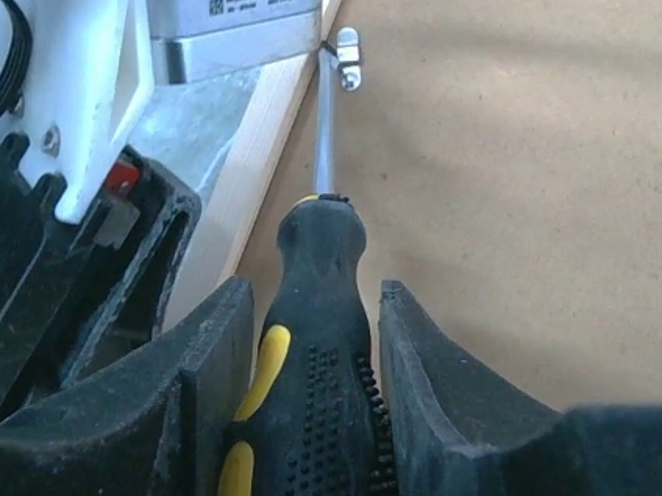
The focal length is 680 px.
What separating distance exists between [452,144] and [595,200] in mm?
50

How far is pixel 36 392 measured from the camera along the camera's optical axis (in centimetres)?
14.4

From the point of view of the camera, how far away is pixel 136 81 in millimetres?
122

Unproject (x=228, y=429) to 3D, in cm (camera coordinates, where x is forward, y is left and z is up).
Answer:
(10.9, 1.6, -2.9)

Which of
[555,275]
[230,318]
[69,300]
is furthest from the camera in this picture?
[555,275]

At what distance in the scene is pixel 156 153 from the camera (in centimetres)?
26.0

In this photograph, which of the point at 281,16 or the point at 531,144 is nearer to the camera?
the point at 281,16

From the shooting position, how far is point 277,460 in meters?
0.10

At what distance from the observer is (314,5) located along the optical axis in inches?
5.42

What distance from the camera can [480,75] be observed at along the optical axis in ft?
0.75

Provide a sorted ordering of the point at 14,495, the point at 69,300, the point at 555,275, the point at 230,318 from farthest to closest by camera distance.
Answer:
the point at 555,275 > the point at 69,300 > the point at 230,318 > the point at 14,495

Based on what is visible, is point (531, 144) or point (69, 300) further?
point (531, 144)

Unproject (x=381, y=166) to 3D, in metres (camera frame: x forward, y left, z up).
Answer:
(0.231, -0.017, 0.028)

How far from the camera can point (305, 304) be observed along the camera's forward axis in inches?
5.14

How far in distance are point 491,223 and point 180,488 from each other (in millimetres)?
162

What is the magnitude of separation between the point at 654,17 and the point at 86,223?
19.3 centimetres

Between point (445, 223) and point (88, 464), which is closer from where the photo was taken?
point (88, 464)

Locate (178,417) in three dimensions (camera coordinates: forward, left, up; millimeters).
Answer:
(79, 17, -19)

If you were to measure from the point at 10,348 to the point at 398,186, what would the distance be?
135mm

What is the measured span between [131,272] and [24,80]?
4.5cm

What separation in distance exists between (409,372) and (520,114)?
0.15 m

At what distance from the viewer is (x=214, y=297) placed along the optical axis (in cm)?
13.1

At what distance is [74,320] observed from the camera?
0.14 meters
